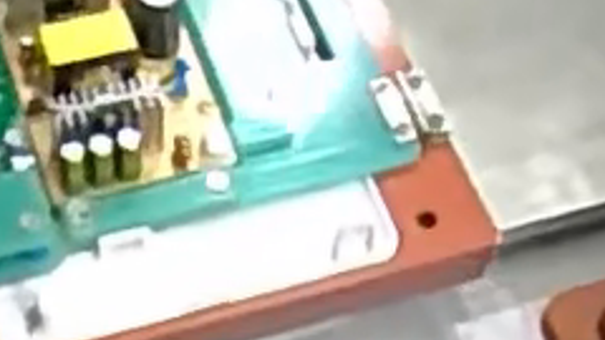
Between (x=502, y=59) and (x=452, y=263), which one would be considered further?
(x=502, y=59)

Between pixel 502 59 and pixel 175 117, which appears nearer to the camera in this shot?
pixel 175 117

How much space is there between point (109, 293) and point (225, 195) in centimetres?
4.8

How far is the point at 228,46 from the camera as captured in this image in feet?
1.68

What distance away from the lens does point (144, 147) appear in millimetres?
464

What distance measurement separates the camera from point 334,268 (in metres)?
0.47

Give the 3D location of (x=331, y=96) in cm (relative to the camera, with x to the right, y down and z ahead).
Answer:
(1.0, -2.4, 50.5)

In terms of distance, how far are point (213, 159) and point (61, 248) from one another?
2.19 inches

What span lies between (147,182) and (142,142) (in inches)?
0.51

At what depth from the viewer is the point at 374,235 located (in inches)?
18.44

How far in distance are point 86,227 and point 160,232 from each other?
0.02 m

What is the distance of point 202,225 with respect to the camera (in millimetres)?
469

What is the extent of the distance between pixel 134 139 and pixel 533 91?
174 millimetres

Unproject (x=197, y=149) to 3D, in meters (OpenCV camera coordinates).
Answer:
(-0.033, -0.006, 0.476)

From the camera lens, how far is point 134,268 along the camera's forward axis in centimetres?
46.2

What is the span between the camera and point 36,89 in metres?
0.49

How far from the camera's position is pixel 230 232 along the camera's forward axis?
0.47 meters

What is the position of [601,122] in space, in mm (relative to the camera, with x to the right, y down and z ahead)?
(107, -17, 552)

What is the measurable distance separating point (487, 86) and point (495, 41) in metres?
0.02

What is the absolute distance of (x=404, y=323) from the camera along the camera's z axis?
1.726 feet
